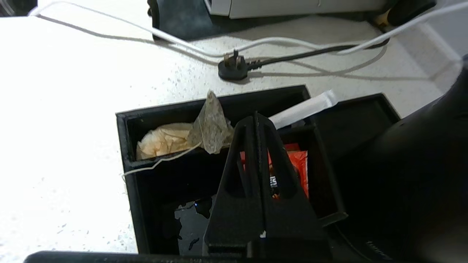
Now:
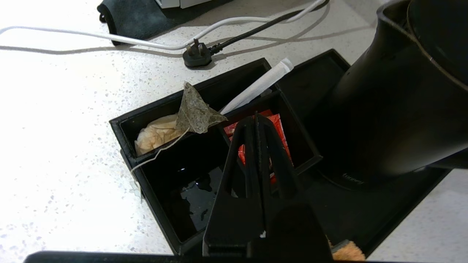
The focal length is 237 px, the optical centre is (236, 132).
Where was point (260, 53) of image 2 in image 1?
[300, 81]
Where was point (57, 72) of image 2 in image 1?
[91, 53]
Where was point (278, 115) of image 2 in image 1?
[305, 152]
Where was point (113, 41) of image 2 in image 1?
[154, 35]
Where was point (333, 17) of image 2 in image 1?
[388, 60]
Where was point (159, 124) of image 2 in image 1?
[170, 130]
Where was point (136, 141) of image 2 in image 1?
[139, 143]
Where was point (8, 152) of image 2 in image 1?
[18, 120]
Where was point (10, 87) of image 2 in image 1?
[43, 58]
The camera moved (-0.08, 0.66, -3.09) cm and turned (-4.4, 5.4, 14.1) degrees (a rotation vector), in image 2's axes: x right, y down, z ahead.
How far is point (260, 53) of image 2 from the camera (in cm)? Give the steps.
Same point in image 1: (300, 81)
Lens distortion: small
Corrected for the turn = (300, 81) rotated by (4.4, -5.4, -14.1) degrees = (261, 51)
Disparity in y = 51 − 53 = -2 px, too small to triangulate
Estimated depth ≈ 38.1 cm
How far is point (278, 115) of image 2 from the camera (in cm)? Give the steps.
Same point in image 1: (305, 152)
Lens distortion: small
Corrected for the turn = (305, 152) rotated by (4.4, -5.4, -14.1) degrees = (282, 119)
Disparity in x = 282 − 278 = 4 px, too small to triangulate
Estimated depth ≈ 25.4 cm
